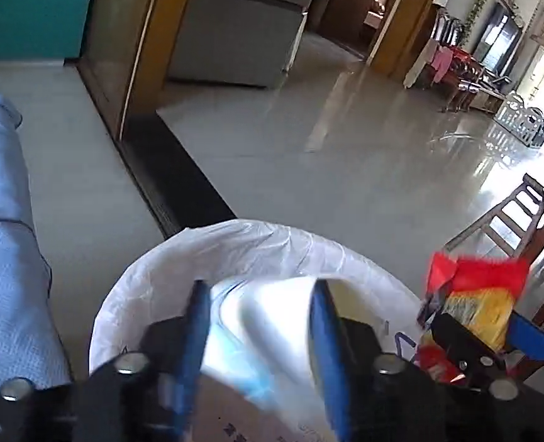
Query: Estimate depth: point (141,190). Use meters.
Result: 1.050 m
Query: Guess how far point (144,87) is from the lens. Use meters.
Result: 1.230 m
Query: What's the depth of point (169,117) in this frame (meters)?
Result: 1.449 m
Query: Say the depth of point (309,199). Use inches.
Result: 54.1 in
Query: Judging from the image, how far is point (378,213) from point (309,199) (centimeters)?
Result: 31.4 cm
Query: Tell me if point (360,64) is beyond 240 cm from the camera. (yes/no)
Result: yes
